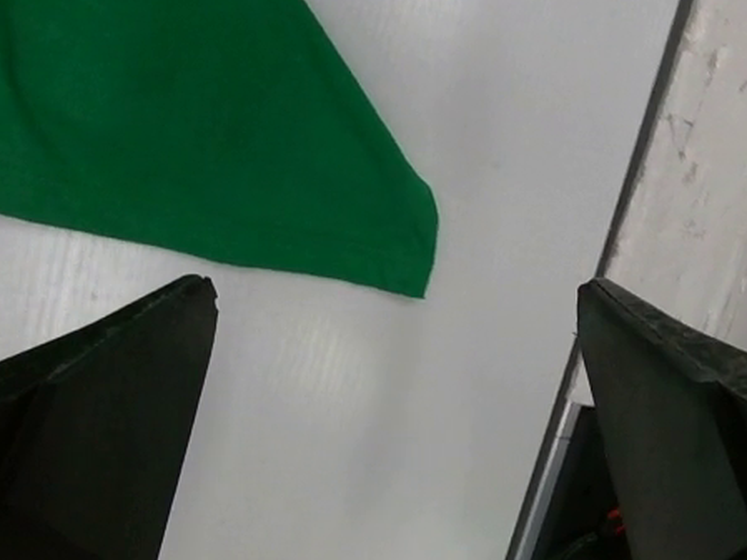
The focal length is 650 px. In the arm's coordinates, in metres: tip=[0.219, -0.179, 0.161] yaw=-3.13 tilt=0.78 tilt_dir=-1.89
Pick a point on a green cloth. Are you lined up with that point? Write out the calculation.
Green cloth: pixel (108, 67)
Where the gripper would land if it went straight down: (308, 198)
Gap right in the image ≈ -0.076 m
Gap up in the image ≈ 0.056 m
Image right, in the arm's axes = (cos(yaw), sin(yaw)) = (cos(-3.13), sin(-3.13)) = (-1.000, -0.012)
Image up, in the arm's axes = (-sin(yaw), cos(yaw)) = (0.012, -1.000)
Move = gap right * image right + gap up * image up = -0.076 * (-1.000, -0.012) + 0.056 * (0.012, -1.000) = (0.077, -0.055) m
New position = tip + move = (0.219, -0.179) + (0.077, -0.055) = (0.296, -0.234) m
Distance to move = sqrt(0.077^2 + (-0.055)^2) = 0.095 m
Lined up (within 0.02 m)? 0.095 >= 0.02, so no
